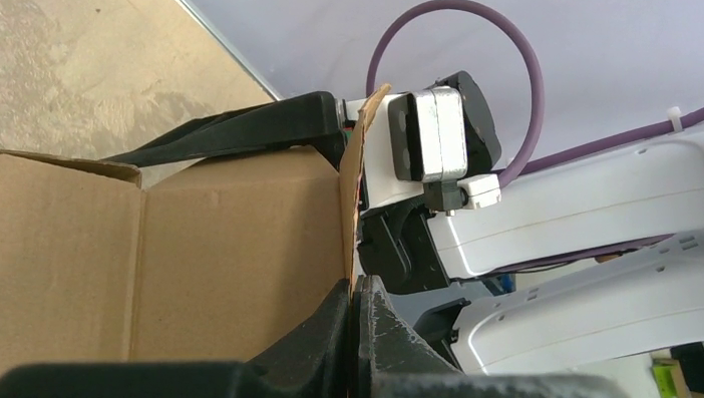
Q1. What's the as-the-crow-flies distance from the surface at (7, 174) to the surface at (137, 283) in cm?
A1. 5.8cm

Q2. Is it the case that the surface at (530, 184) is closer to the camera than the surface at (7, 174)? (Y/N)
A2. N

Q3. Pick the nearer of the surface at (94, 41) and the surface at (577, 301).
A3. The surface at (577, 301)

